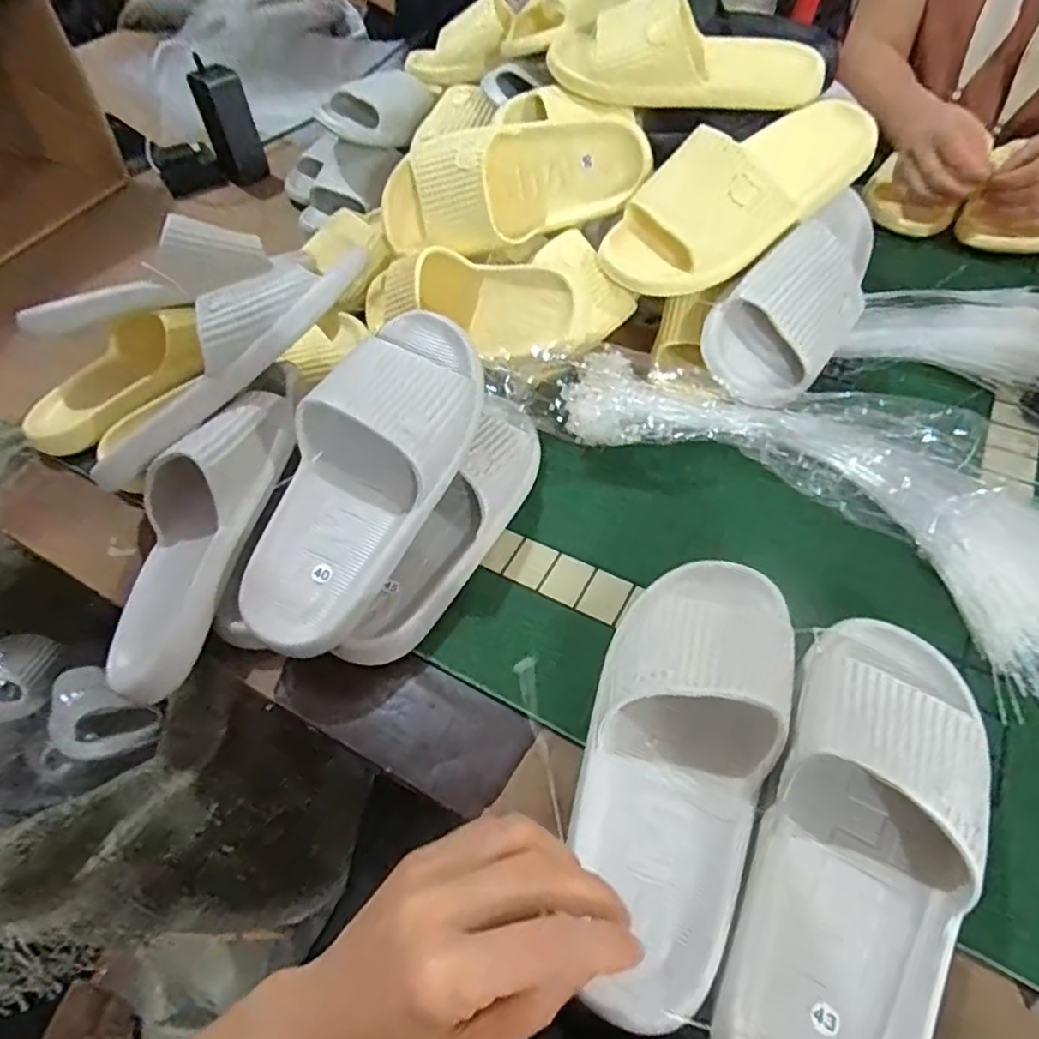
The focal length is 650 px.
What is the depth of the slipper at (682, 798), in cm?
37.1
